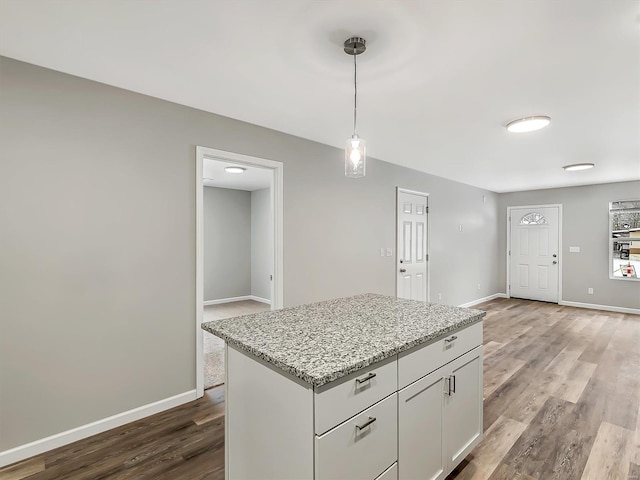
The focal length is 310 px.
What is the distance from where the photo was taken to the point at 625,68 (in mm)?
1972

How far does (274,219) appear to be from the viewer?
3199 millimetres

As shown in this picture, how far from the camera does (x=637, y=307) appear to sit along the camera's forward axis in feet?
18.8

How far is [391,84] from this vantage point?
2238 mm

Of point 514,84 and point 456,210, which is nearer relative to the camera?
point 514,84

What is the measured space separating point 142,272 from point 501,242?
746 centimetres

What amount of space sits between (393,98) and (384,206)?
2110mm

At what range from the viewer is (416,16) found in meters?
1.55

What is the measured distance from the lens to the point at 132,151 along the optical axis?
2.38 m

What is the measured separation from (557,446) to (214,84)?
349 cm

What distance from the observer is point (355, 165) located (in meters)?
1.95

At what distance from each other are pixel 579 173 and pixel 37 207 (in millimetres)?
6871

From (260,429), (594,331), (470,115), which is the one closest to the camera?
(260,429)

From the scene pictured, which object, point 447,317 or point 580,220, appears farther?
point 580,220

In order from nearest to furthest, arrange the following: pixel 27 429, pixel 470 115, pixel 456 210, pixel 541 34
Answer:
pixel 541 34 < pixel 27 429 < pixel 470 115 < pixel 456 210

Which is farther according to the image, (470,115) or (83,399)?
(470,115)

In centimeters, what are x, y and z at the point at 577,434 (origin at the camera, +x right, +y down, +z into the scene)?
(186, 141, 225)

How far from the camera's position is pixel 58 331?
6.84 feet

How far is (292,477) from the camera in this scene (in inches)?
46.9

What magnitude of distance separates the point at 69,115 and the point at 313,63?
170cm

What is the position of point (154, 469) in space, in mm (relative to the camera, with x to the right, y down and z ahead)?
(-1012, 1404, 1908)

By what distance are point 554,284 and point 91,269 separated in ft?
26.1

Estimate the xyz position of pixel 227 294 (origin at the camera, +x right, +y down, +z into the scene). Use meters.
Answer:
(-2.06, 1.21, 6.95)
